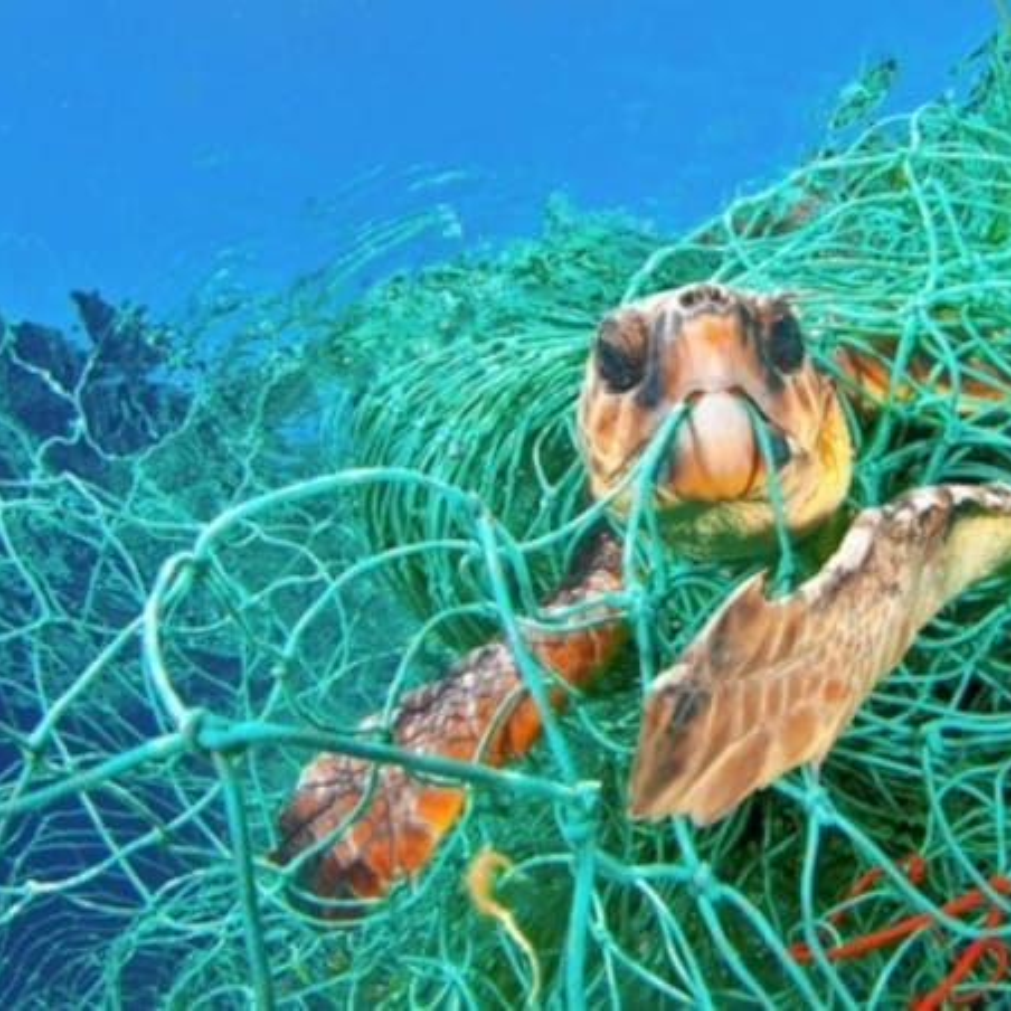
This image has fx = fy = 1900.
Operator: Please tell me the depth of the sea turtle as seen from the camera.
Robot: 100.0 centimeters
